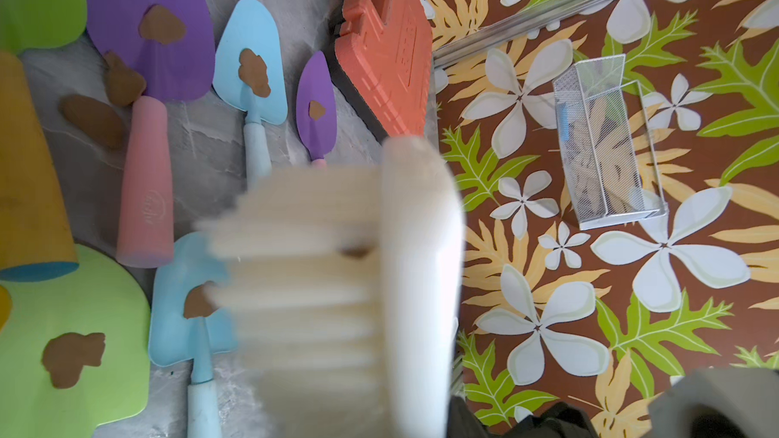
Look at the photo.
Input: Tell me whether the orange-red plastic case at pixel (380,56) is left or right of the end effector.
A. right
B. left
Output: B. left
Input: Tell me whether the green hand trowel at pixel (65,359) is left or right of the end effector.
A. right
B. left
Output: B. left
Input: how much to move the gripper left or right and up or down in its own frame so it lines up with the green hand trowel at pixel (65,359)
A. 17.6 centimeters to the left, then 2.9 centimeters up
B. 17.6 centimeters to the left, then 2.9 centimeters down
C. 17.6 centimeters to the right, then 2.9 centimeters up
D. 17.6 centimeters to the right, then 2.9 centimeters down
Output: B. 17.6 centimeters to the left, then 2.9 centimeters down
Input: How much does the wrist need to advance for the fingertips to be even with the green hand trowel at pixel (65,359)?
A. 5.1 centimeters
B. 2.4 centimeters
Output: A. 5.1 centimeters
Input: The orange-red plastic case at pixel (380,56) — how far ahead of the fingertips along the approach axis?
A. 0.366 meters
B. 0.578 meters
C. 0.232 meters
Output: A. 0.366 meters
